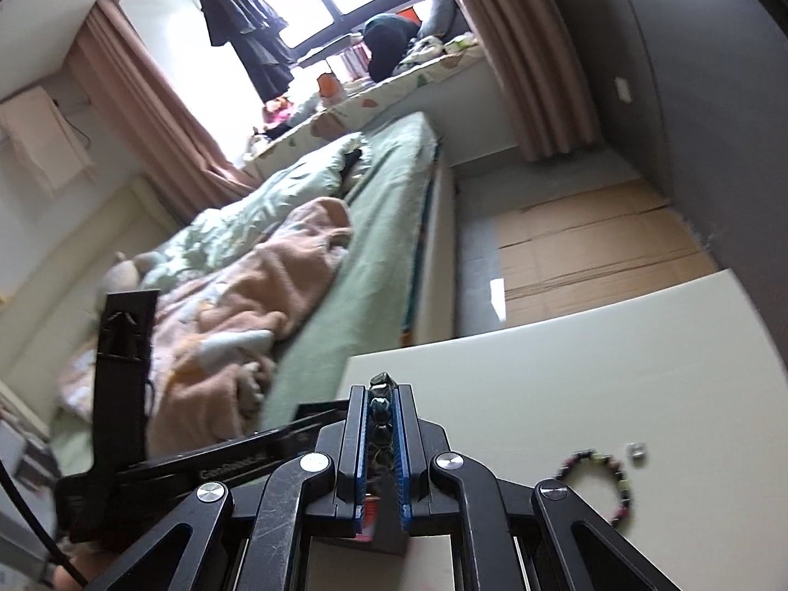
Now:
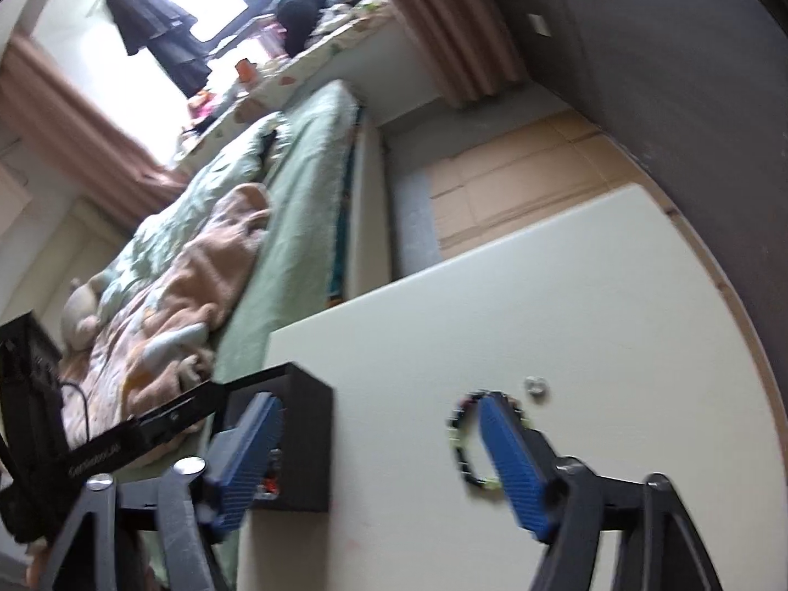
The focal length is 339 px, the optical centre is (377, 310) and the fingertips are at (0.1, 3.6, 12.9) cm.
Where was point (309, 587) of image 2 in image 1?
out of view
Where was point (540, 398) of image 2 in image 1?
[640, 461]
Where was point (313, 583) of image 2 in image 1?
out of view
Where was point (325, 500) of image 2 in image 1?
[404, 544]
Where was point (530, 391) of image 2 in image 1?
[632, 455]
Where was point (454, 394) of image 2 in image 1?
[559, 451]
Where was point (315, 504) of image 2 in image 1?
[394, 546]
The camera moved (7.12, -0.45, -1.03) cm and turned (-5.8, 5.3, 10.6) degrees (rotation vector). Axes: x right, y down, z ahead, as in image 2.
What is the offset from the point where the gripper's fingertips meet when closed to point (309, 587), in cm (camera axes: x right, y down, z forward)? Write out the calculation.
Same point in image 1: out of view, so can't triangulate
Depth: about 19.7 cm
Right of the camera: about -5.4 cm
Down from the camera: about 21.8 cm
From the fingertips = (right, down, depth) - fingertips = (-5.4, 21.8, 19.7) - (0.1, 3.6, 12.9) = (-5.5, 18.2, 6.8) cm
Would the fingertips close on that exact spot? no
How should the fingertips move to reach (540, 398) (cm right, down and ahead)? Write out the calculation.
Same point in image 1: (640, 461)
Lens distortion: too large to triangulate
Depth: about 19.8 cm
Right of the camera: about 10.6 cm
Down from the camera: about 5.7 cm
From the fingertips = (right, down, depth) - fingertips = (10.6, 5.7, 19.8) - (0.1, 3.6, 12.9) = (10.5, 2.1, 6.9) cm
Would the fingertips close on that exact spot? no
